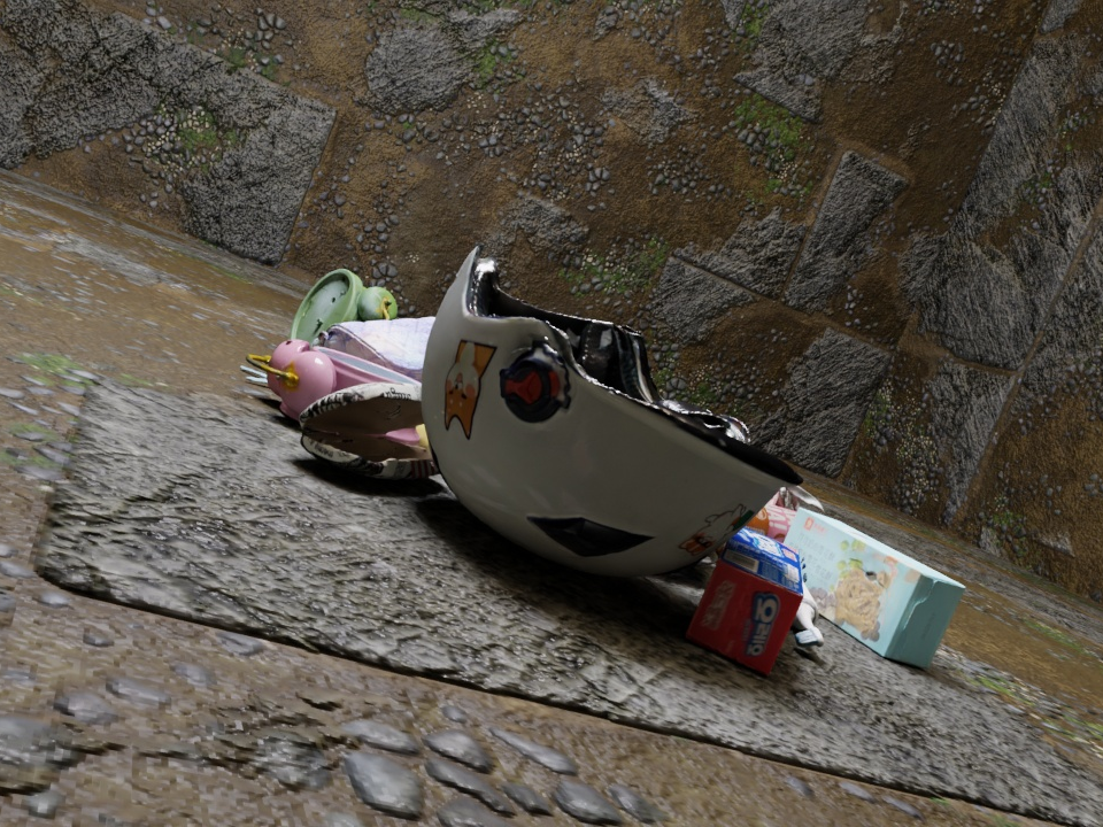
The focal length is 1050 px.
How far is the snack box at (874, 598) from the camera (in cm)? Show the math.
Edges: (783, 540), (947, 625)
Physical size ≈ 15.8 cm
Size in the image = sqrt((947 - 783)^2 + (625 - 540)^2) = 185 px
Distance from the camera = focal length * physical size / size in the image = 1050 * 15.8 / 185 = 89.7 cm
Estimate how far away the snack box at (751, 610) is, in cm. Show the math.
Edges: (778, 541), (724, 657)
Physical size ≈ 8.7 cm
Size in the image = sqrt((778 - 724)^2 + (657 - 541)^2) = 128 px
Distance from the camera = focal length * physical size / size in the image = 1050 * 8.7 / 128 = 71.4 cm
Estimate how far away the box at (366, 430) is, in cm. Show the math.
Edges: (300, 437), (426, 437)
Physical size ≈ 9.0 cm
Size in the image = 426 - 300 = 126 px
Distance from the camera = focal length * physical size / size in the image = 1050 * 9.0 / 126 = 75.0 cm
